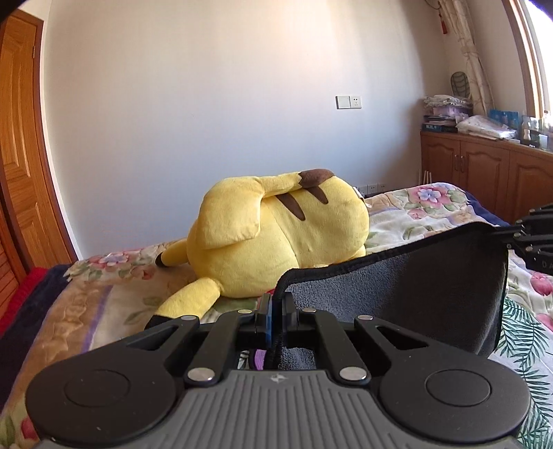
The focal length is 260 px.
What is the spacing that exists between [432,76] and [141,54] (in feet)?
6.338

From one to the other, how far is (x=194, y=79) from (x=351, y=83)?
3.009 ft

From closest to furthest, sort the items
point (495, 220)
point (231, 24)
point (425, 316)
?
point (425, 316)
point (495, 220)
point (231, 24)

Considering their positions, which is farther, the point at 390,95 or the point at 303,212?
the point at 390,95

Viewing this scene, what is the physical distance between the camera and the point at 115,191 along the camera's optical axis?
1.268m

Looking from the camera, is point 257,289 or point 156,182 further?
point 156,182

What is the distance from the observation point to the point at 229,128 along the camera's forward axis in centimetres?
129.5

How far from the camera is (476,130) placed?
1.045 meters

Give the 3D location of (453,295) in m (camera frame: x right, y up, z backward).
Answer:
(0.153, -0.049, -0.184)

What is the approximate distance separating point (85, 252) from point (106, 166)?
60.4 centimetres

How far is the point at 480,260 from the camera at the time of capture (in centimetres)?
18.3

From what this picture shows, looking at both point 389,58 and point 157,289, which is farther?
point 389,58

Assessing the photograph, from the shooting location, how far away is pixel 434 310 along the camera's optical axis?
0.183 m

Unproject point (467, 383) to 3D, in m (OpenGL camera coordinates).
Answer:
(0.050, -0.038, -0.046)

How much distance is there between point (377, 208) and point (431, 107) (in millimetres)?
1215

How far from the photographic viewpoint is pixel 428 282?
18.9 cm

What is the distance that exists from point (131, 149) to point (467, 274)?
152.1 centimetres

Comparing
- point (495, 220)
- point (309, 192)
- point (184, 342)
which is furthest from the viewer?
point (495, 220)

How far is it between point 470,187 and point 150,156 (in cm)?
186.3

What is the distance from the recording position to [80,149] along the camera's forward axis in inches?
43.50

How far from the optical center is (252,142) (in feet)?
4.436

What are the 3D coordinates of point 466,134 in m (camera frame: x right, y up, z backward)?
(1.110, 0.624, -1.134)

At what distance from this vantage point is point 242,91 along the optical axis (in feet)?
4.023
